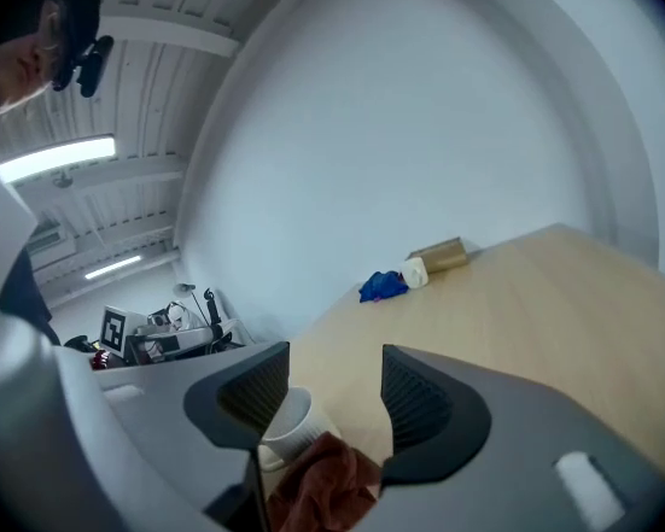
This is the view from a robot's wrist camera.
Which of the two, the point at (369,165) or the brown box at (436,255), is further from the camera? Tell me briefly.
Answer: The point at (369,165) is the more distant one.
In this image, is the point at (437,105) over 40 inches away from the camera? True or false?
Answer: False
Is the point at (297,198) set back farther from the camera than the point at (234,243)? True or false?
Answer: False
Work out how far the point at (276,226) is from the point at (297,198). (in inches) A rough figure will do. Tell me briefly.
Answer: That's roughly 12 inches.
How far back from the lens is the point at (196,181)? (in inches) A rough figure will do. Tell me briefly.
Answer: The depth is 72 inches.
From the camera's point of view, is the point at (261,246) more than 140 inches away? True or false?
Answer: False
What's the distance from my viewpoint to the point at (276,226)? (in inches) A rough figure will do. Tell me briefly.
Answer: It's about 49 inches away.
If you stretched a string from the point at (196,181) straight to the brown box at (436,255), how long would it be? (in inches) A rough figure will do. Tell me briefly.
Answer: Roughly 103 inches.
